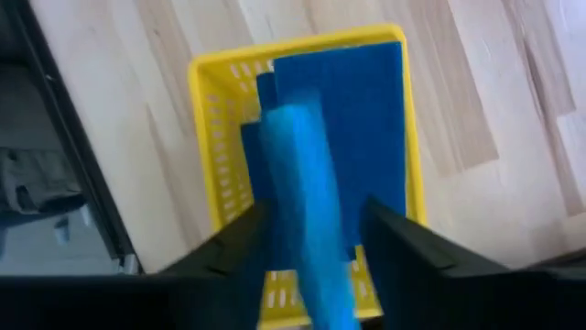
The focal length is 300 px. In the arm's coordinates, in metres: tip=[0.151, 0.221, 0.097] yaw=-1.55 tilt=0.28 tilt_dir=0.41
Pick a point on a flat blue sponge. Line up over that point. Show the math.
Flat blue sponge: at (307, 220)
Going straight down, the gripper lands at: (320, 213)
Gap right in the picture ≈ -0.005 m
Gap up in the picture ≈ 0.001 m
Picture right, in the arm's axes = (cos(yaw), sin(yaw)) = (cos(-1.55), sin(-1.55)) = (0.021, -1.000)
Picture up, in the arm's axes = (-sin(yaw), cos(yaw)) = (1.000, 0.021)
Move = gap right × picture right + gap up × picture up = -0.005 × (0.021, -1.000) + 0.001 × (1.000, 0.021) = (0.001, 0.005) m
Target = tip + move = (0.151, 0.221) + (0.001, 0.005) = (0.152, 0.226) m
Length of the move = √(0.001² + 0.005²) = 0.005 m
Already lined up (within 0.02 m)? 0.005 < 0.02, so yes
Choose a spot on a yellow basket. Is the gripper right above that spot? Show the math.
Yellow basket: at (206, 137)
Going straight down, the gripper lands at: (320, 213)
Gap right in the picture ≈ -0.063 m
Gap up in the picture ≈ 0.026 m
Picture right, in the arm's axes = (cos(yaw), sin(yaw)) = (cos(-1.55), sin(-1.55)) = (0.021, -1.000)
Picture up, in the arm's axes = (-sin(yaw), cos(yaw)) = (1.000, 0.021)
Move = gap right × picture right + gap up × picture up = -0.063 × (0.021, -1.000) + 0.026 × (1.000, 0.021) = (0.025, 0.064) m
Target = tip + move = (0.151, 0.221) + (0.025, 0.064) = (0.176, 0.285) m
Length of the move = √(0.025² + 0.064²) = 0.069 m
Lined up (within 0.02 m)? 0.069 ≥ 0.02, so no
